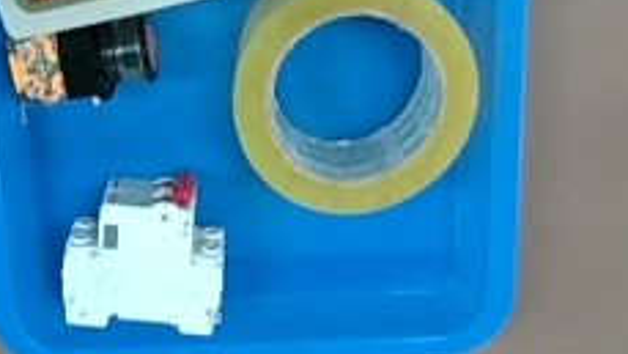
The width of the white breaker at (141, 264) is 0.076 m.
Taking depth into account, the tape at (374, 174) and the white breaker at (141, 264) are 0.120 m apart.
